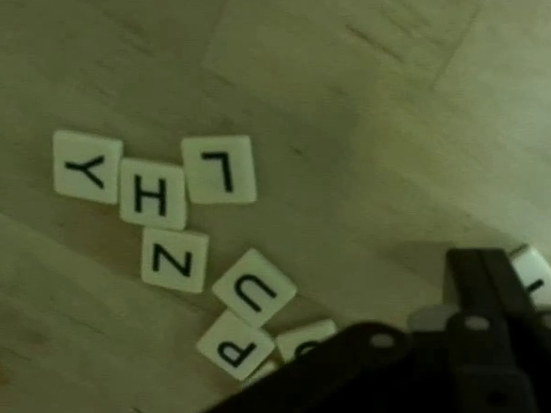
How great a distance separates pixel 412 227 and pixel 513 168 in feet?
0.104

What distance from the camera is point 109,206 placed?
204 mm

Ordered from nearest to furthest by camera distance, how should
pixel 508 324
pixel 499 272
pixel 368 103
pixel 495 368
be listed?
pixel 495 368 → pixel 508 324 → pixel 499 272 → pixel 368 103

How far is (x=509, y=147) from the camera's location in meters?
0.170

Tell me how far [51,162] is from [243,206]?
0.186 feet

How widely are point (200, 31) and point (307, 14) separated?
28mm

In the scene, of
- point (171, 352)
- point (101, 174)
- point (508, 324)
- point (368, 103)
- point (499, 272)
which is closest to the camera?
point (508, 324)

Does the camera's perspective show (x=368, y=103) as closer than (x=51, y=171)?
Yes

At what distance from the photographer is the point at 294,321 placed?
20.3 cm

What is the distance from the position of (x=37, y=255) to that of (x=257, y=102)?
8.7 centimetres

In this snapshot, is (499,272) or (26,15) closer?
(499,272)

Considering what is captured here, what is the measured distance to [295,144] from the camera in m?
0.184

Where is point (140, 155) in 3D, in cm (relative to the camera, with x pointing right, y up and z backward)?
(-3.7, 1.4, -19.5)

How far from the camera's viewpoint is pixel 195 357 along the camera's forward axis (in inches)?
8.53

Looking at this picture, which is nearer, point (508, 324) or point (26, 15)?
point (508, 324)

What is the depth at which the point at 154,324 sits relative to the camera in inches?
8.48

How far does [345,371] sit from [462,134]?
8.7cm

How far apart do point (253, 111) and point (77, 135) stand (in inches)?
1.96

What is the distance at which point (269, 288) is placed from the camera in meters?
0.197

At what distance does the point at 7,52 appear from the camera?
19.4cm

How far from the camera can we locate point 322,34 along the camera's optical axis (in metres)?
0.172

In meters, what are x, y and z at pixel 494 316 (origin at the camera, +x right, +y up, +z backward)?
(0.042, -0.021, -0.126)

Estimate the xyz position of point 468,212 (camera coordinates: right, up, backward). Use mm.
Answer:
(52, -2, -179)
